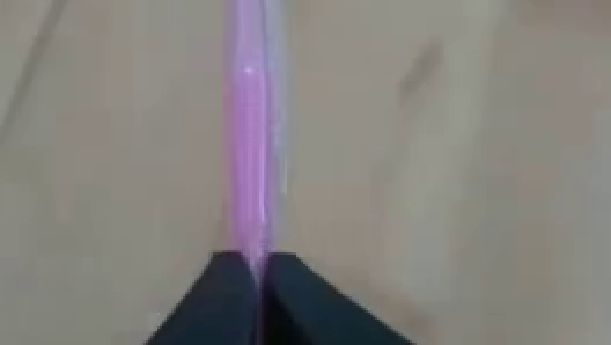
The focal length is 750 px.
- how far the pink straw at pixel (246, 40) from the surface at (607, 17)
Measure in meters.
- around 0.087 meters
- If I drew a straight line from the surface at (519, 232) to the surface at (299, 17), how long would it be? Measure in meters.
- around 0.065 meters
- Estimate the distance from the camera to the pink straw at pixel (246, 40). Measure in meters.
- around 0.160 meters
- Please determine how far apart the surface at (193, 5) and the surface at (554, 56) are. Measure in meters.
- around 0.083 meters
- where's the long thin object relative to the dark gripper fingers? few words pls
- between the fingertips
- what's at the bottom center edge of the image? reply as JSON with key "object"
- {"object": "black gripper fingers"}
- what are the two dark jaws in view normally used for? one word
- gripping
